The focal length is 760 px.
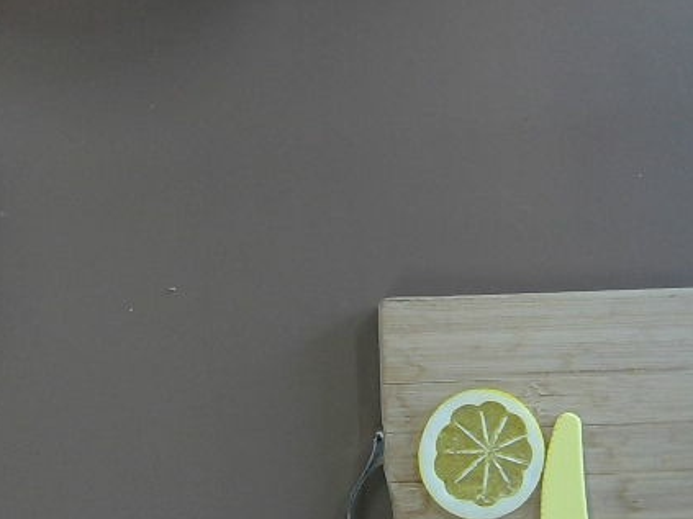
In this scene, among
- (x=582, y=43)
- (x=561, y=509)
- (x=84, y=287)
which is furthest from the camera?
(x=582, y=43)

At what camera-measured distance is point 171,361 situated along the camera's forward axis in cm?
36.8

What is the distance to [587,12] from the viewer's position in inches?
15.73

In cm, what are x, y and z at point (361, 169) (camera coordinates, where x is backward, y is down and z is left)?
(-38.4, -4.6, -0.7)

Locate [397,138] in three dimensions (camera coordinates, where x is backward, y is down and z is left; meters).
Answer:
(-0.387, -0.062, -0.026)

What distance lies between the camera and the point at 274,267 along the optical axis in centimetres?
37.6

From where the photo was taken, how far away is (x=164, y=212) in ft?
1.237

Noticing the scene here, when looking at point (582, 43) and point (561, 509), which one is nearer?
point (561, 509)

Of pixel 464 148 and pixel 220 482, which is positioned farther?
pixel 464 148

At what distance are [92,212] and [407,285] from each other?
0.159 m

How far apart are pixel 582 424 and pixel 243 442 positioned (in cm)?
16.0

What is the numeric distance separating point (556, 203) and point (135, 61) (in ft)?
0.739

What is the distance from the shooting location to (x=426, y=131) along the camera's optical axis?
388 millimetres

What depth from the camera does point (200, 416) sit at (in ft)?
1.197

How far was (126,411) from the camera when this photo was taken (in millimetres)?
364

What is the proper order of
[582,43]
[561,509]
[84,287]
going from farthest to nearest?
[582,43], [84,287], [561,509]

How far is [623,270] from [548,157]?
2.70 inches

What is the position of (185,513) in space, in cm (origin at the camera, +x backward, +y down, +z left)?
(-35.9, 11.9, 7.5)

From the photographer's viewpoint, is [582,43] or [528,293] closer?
[528,293]

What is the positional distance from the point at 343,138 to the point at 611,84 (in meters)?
0.144

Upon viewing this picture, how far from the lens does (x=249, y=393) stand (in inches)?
14.46

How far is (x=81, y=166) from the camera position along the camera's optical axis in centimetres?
37.8

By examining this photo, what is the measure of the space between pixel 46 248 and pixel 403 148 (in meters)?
0.182
